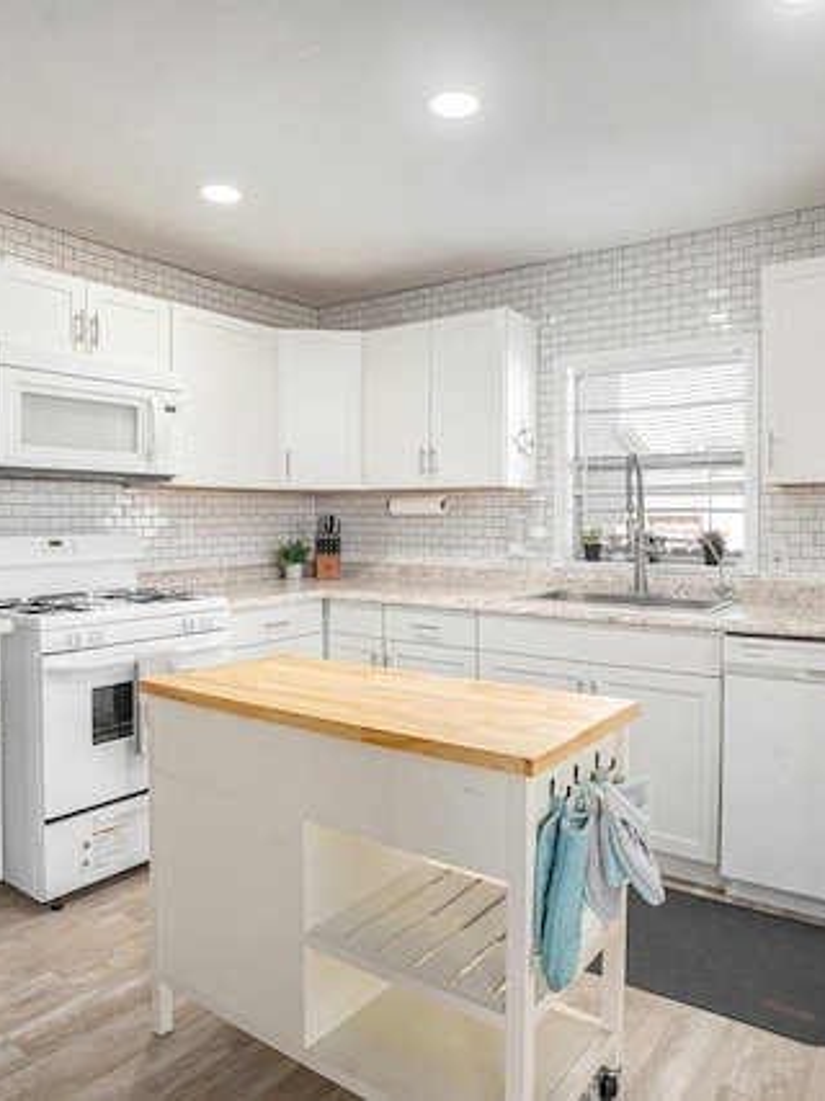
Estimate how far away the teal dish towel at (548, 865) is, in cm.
149.2
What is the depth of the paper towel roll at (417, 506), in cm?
449.6
